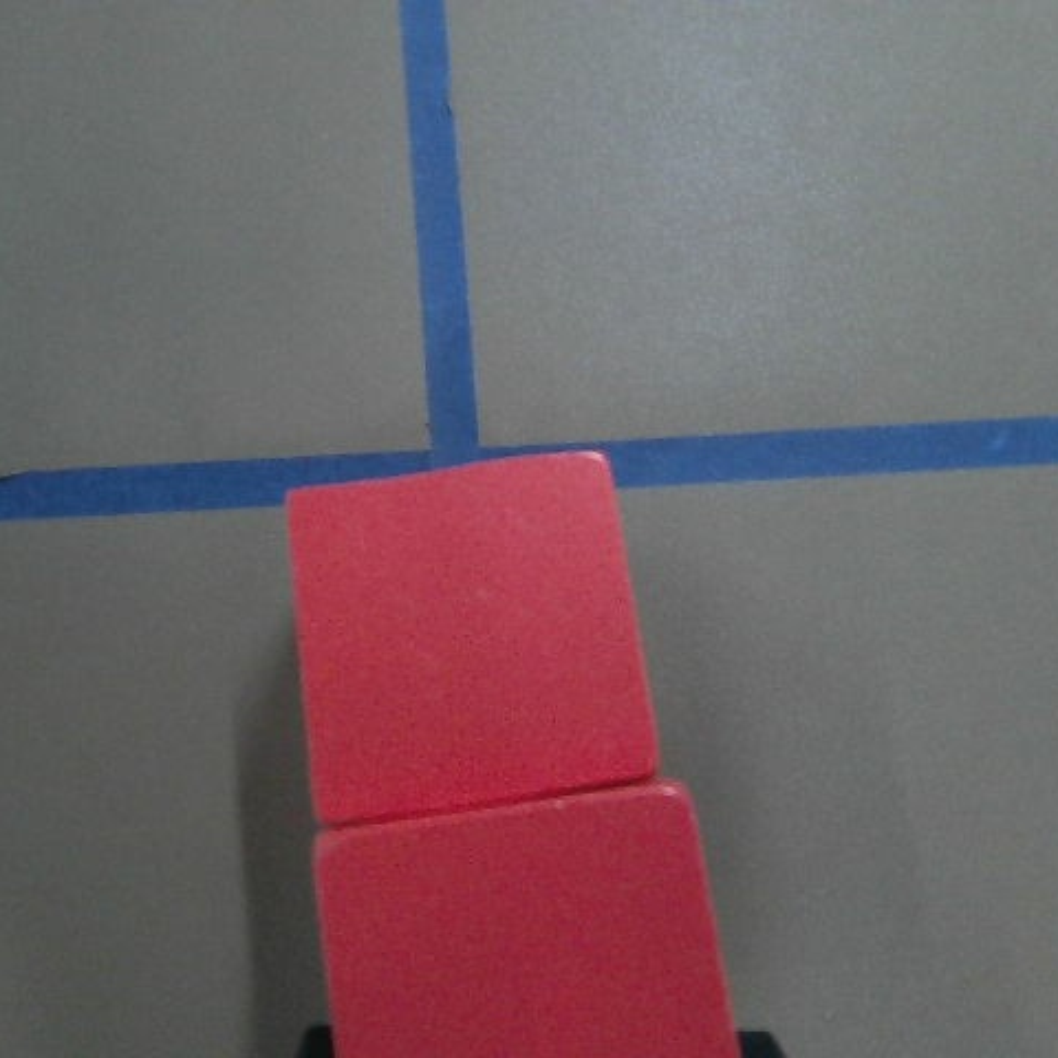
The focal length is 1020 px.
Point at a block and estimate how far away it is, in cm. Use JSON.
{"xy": [474, 673], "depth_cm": 14.8}
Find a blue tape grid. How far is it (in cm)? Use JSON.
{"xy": [1052, 439], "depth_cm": 20.6}
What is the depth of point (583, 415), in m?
0.208
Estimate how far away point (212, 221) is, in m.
0.218
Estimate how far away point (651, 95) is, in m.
0.222
